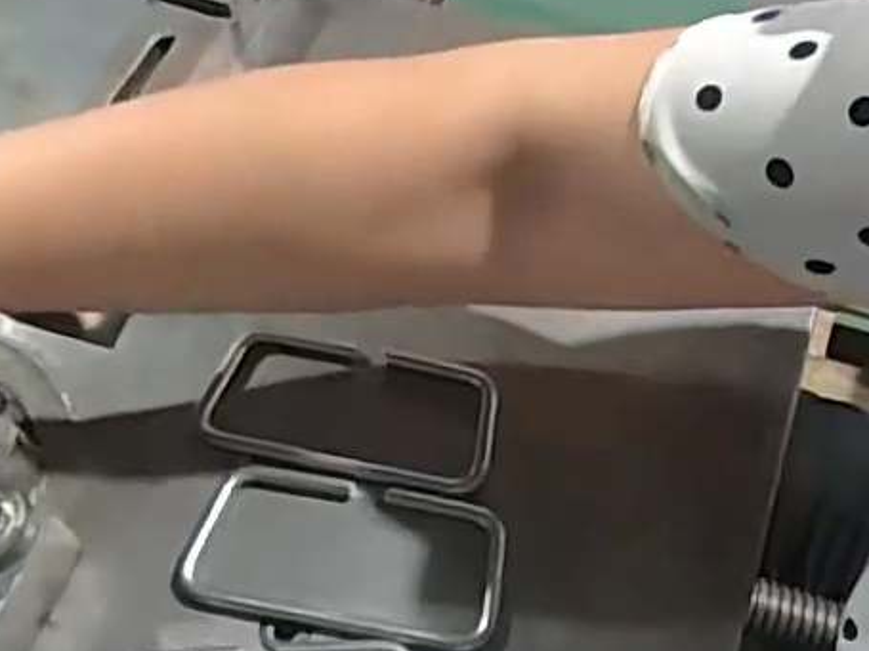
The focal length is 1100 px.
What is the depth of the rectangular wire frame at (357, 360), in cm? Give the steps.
Edge pixels: (203, 394), (494, 441)
Physical span ≈ 10.6 cm
Span in the image = √((494 − 203)² + (441 − 394)²) = 295 px
Distance from the camera = focal length × physical span / span in the image = 1100 × 10.6 / 295 = 39.5 cm
